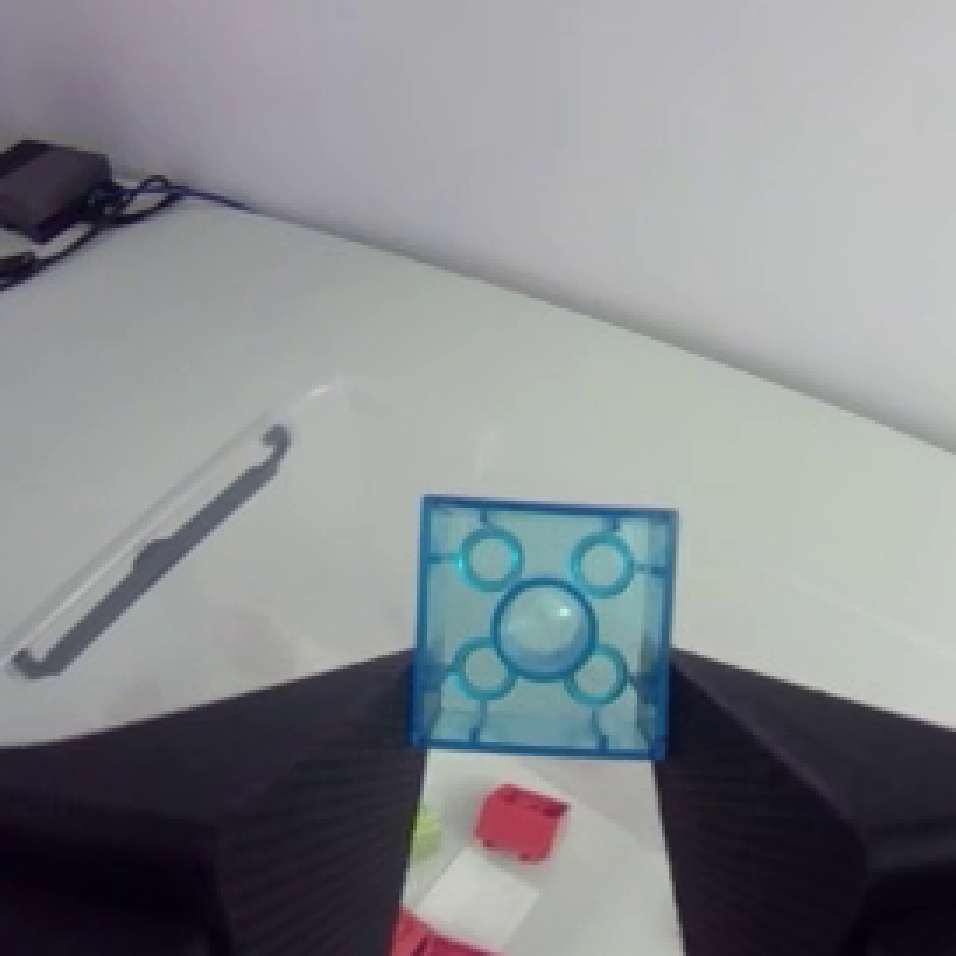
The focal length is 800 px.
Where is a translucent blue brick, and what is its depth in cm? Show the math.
Position in the image: (551, 635)
Edge pixels: (418, 621), (670, 635)
Size in pixels = √((670 − 418)² + (635 − 621)²) = 252 px
True size ≈ 3.1 cm
Depth = focal length × true size ÷ size in pixels = 800 × 3.1 ÷ 252 = 9.8 cm
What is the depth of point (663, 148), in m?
0.48
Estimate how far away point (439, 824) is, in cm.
32.6
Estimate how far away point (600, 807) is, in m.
0.33
